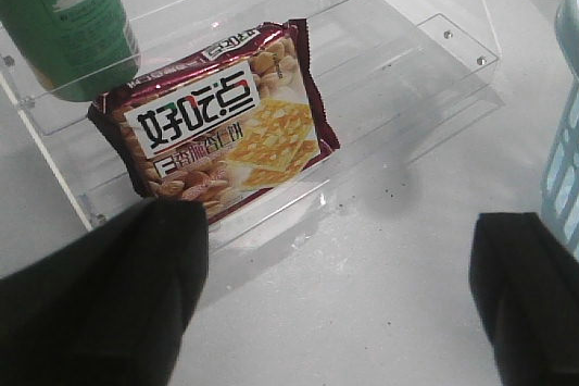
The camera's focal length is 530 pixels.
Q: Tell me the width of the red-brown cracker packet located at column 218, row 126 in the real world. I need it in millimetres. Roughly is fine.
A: 135 millimetres
